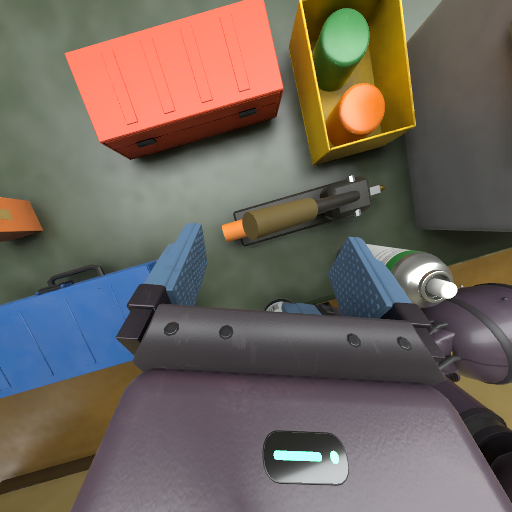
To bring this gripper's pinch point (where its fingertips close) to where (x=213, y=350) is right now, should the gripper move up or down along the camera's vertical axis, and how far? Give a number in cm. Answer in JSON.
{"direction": "down", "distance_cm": 3.2}

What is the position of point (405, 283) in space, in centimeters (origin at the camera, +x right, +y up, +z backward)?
(15.3, -2.8, -18.6)

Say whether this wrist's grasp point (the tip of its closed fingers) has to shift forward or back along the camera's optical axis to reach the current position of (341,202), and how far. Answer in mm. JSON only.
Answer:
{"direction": "forward", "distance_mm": 98}

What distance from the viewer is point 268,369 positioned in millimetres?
53

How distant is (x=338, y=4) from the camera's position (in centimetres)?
22.7

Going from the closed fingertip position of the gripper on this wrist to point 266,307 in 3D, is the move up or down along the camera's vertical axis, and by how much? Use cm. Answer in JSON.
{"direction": "down", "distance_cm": 9.5}

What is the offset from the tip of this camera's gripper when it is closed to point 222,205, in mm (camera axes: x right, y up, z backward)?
(-67, 80, -171)

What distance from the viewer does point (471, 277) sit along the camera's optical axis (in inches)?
51.92

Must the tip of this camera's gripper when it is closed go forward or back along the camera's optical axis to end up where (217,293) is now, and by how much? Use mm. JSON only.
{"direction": "forward", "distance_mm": 195}

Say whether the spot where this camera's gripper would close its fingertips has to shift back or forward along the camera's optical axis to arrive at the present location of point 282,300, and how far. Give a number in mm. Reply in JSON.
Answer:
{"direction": "forward", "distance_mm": 190}

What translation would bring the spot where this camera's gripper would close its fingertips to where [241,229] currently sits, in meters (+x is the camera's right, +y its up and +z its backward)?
(-0.033, 0.036, -0.142)

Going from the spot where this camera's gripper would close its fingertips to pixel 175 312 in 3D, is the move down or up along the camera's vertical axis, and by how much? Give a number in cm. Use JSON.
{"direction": "down", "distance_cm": 2.3}

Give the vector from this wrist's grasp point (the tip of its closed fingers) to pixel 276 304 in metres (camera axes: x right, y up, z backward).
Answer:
(0.023, -0.086, -0.178)

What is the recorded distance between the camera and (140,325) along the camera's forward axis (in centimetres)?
6.6

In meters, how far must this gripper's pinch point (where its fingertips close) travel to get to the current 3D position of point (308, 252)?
0.206

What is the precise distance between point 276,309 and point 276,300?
3.2cm

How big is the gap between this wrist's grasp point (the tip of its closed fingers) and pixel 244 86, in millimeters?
225

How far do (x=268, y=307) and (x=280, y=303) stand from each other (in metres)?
0.023

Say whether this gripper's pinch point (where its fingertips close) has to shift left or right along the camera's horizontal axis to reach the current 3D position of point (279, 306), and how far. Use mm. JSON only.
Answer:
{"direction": "right", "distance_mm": 27}
